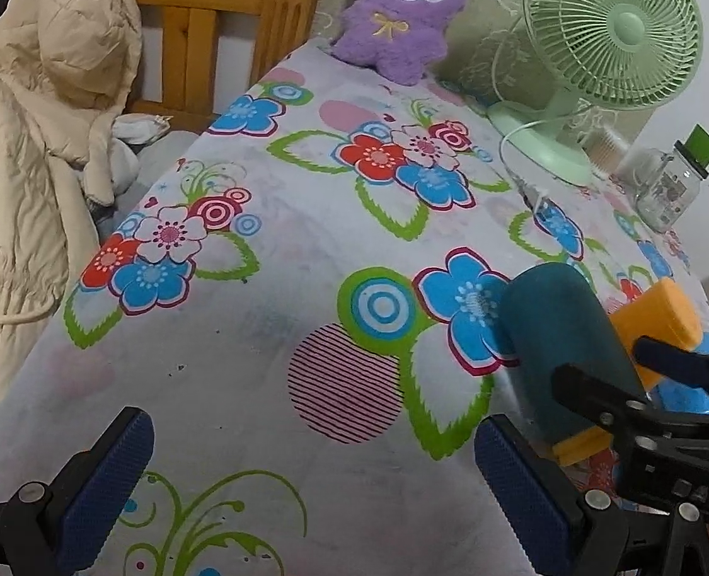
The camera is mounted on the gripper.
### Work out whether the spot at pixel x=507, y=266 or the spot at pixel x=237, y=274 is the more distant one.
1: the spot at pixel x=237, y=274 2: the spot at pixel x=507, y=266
2

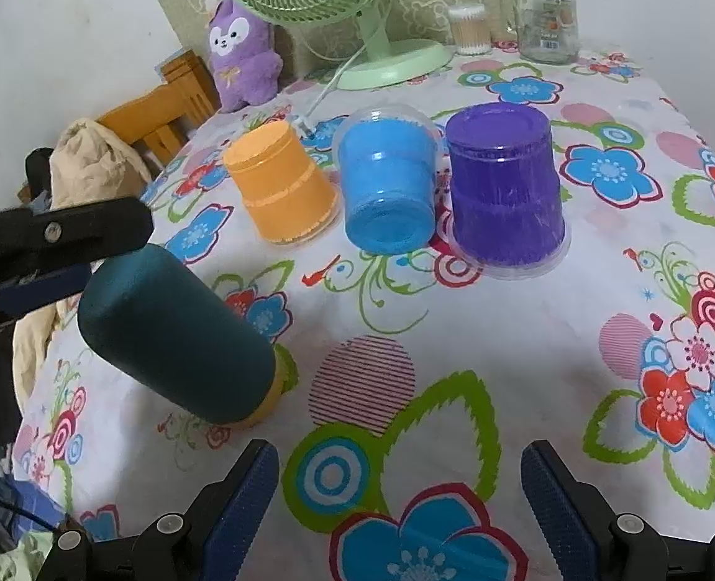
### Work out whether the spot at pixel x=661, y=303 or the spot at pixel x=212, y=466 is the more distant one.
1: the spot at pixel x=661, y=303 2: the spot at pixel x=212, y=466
2

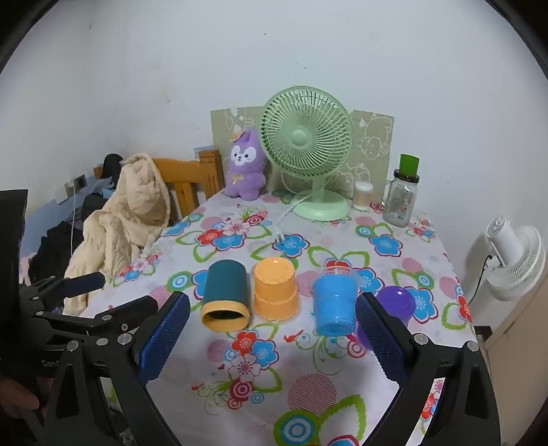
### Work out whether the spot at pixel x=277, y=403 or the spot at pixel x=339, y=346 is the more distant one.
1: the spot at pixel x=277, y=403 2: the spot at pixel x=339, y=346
2

